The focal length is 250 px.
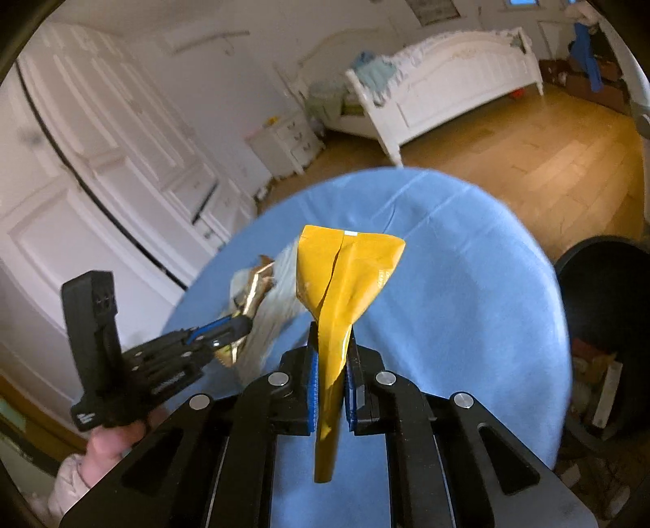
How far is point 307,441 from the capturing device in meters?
0.149

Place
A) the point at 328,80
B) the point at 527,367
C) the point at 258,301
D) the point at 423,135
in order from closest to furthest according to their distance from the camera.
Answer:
the point at 527,367, the point at 258,301, the point at 423,135, the point at 328,80

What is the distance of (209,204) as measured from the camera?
1.231 metres

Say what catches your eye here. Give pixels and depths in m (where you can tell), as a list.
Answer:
- black bin [601, 325]
- yellow wrapper [345, 276]: 0.108 m

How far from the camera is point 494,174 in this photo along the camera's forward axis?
99.4 cm

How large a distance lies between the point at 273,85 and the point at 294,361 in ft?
11.216

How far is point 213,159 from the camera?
189.8 centimetres

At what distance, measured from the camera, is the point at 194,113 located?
1.942 metres

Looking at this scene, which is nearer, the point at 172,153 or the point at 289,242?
the point at 289,242

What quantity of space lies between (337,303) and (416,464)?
0.229 ft

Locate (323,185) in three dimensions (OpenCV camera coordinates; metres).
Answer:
(-0.004, -0.145, 0.411)

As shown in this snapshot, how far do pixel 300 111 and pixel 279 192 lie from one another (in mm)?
1041

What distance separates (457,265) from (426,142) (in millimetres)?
1749

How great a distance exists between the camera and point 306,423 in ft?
0.214

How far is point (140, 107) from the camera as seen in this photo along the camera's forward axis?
1.031m

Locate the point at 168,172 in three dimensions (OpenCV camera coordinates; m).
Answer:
(-0.863, -0.538, 1.100)

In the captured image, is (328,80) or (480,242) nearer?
(480,242)

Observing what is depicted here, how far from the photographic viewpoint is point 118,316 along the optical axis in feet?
1.679
